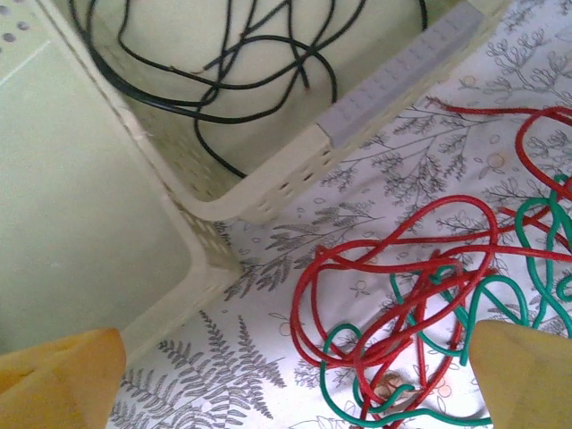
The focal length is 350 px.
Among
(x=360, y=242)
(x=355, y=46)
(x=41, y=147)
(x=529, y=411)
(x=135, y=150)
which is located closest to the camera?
(x=529, y=411)

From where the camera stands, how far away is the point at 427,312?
196 millimetres

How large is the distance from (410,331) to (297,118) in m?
0.148

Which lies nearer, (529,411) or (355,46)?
(529,411)

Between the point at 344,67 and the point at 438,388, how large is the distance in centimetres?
20.4

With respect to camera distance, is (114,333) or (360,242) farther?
(360,242)

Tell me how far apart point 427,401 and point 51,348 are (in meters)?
0.183

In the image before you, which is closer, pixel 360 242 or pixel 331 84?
pixel 360 242

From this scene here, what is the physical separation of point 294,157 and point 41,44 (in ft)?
0.932

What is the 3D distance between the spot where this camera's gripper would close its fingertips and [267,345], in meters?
0.126

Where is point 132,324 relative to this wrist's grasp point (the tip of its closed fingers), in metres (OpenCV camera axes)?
(-0.066, 0.011, 0.048)

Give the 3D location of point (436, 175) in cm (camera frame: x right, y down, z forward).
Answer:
(9.0, -2.4, 21.0)

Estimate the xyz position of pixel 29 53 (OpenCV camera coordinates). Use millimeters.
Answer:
(-218, -136, 290)

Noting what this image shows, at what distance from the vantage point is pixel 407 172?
0.704 ft

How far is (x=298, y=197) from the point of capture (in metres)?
0.226

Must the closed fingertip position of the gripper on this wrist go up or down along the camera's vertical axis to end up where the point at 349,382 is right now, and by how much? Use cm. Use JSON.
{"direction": "down", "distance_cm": 6.1}

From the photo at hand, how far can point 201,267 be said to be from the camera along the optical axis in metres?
0.141

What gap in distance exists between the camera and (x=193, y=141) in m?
0.241

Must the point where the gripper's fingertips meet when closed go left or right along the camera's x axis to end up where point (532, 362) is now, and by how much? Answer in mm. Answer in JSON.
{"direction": "right", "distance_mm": 48}

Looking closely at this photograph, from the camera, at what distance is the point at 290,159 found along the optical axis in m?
0.143

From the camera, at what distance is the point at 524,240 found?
0.584 feet

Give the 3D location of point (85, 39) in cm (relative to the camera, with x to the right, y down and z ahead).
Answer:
(-10.6, -9.2, 18.0)

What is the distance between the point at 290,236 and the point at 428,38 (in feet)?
0.426

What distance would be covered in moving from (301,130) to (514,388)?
18.6cm

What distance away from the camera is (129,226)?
9.52 inches

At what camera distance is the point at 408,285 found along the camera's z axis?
201mm

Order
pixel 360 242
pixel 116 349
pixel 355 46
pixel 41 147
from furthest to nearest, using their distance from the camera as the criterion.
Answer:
1. pixel 41 147
2. pixel 355 46
3. pixel 360 242
4. pixel 116 349
